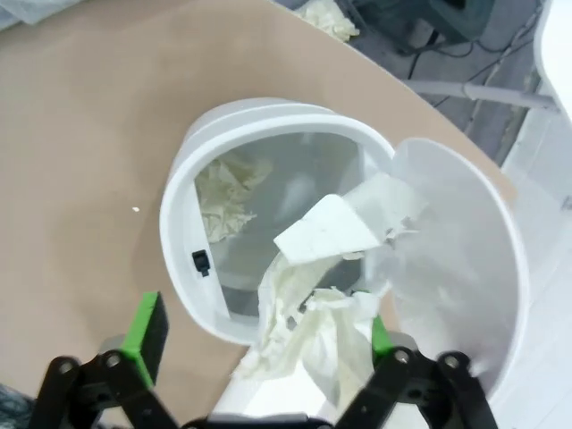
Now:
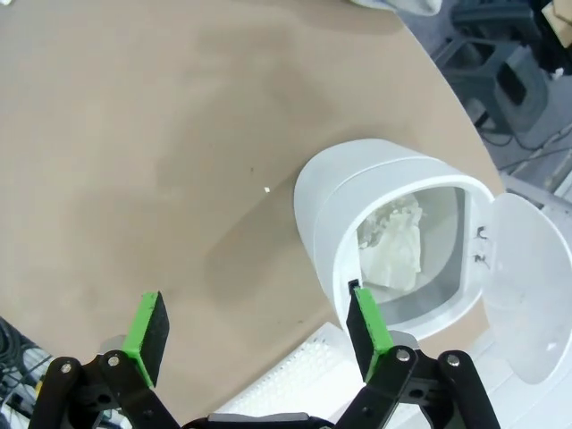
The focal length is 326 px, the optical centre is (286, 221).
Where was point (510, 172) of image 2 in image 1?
[484, 81]
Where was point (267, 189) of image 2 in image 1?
[136, 209]
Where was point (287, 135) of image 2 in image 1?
[131, 148]
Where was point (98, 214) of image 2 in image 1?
[20, 278]
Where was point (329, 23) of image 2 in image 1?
[128, 17]
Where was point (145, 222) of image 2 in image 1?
[55, 274]
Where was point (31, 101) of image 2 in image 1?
out of view
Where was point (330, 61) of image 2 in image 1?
[142, 54]
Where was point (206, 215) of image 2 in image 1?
[97, 251]
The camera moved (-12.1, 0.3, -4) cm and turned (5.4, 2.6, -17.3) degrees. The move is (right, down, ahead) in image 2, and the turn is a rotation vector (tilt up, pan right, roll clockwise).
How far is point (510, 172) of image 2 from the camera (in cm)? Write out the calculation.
Match in image 1: (484, 81)
Lens distortion: too large to triangulate
Depth ≈ 139.9 cm
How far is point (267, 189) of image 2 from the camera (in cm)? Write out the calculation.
Match in image 1: (136, 209)
Lens distortion: too large to triangulate
Depth ≈ 30.5 cm
